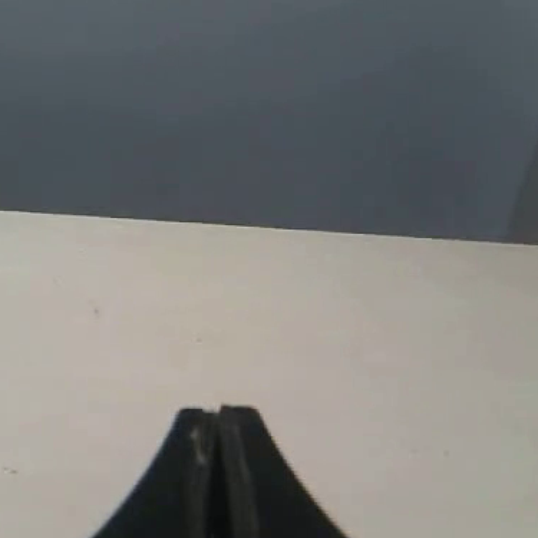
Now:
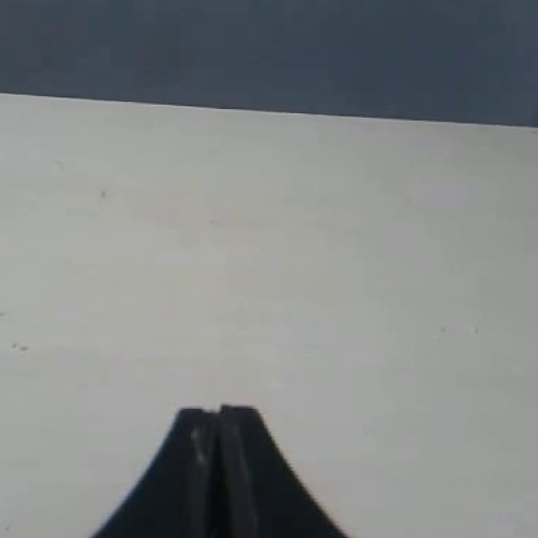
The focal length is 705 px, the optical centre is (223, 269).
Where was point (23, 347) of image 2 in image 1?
[13, 471]
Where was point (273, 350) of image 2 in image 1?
hidden
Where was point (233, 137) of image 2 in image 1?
[219, 255]
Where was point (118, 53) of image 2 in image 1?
[113, 171]
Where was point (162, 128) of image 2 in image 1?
[153, 247]
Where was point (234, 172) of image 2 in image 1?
[220, 291]
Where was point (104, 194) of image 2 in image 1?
[96, 313]
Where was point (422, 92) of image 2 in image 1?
[400, 207]
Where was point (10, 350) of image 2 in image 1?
[1, 474]
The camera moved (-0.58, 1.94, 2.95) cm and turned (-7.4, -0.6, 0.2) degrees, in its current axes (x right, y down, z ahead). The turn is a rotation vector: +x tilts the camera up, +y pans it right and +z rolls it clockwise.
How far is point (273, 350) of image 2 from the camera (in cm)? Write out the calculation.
In image 1: hidden, so can't triangulate
Depth by eye ≈ 39.9 cm
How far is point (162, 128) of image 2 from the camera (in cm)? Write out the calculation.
In image 1: (153, 247)
Lens distortion: small
With the camera's turn undone = (153, 247) rotated by (7.4, 0.6, -0.2) degrees = (159, 155)
Parallax in y = 155 - 128 = 27 px
Pixels from centre = 155 - 269 = -114 px
Depth = (focal length * move down - pixels from centre * move ahead) / parallax = (705 * 1.94 - (-114) * 2.95) / 27 = (1367.7 - (-336.3)) / 27 = 1704 / 27 = 63.1 cm
